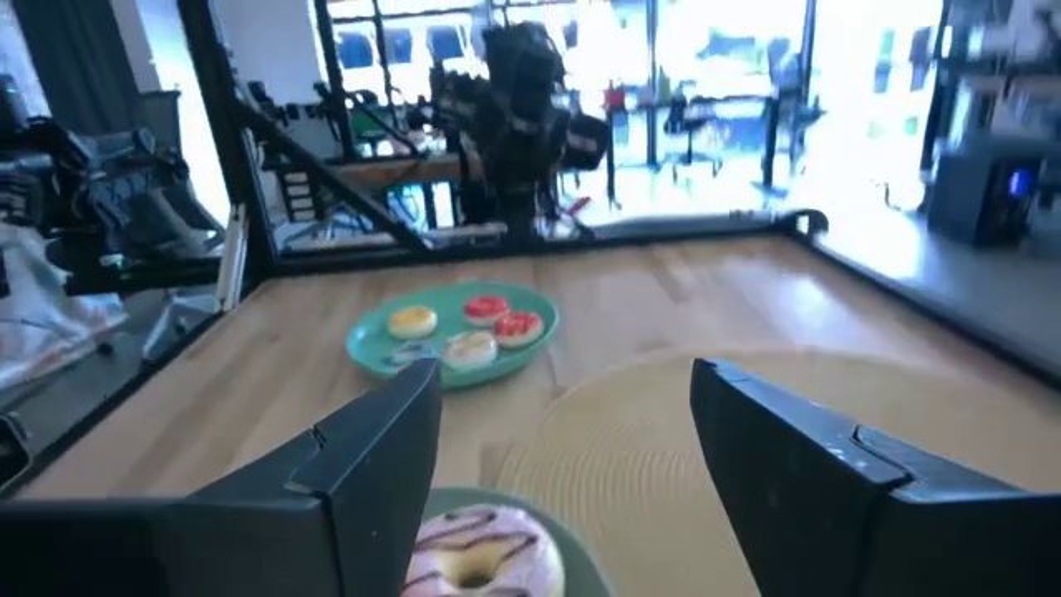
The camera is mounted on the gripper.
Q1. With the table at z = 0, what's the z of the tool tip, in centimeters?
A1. 17.6 cm.

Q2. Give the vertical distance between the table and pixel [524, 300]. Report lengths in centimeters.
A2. 1.7 cm.

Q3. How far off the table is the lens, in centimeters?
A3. 23.7 cm.

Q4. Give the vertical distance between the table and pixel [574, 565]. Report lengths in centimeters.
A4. 2.0 cm.

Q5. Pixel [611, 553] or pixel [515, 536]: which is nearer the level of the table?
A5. Pixel [611, 553].

